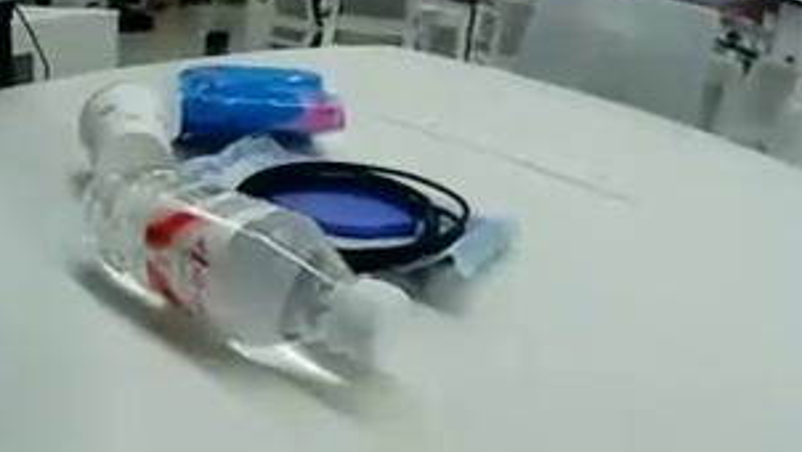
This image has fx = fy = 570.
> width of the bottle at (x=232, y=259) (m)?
Approximately 0.059 metres.
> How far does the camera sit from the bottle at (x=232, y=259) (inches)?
It's roughly 8.7 inches from the lens.
